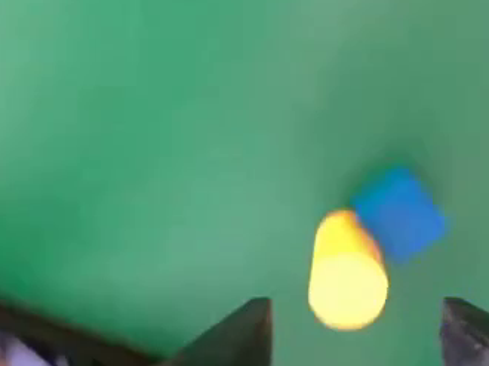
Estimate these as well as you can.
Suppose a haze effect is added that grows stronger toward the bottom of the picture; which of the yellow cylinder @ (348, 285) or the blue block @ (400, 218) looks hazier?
The yellow cylinder.
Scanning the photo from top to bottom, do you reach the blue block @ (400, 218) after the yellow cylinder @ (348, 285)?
No.
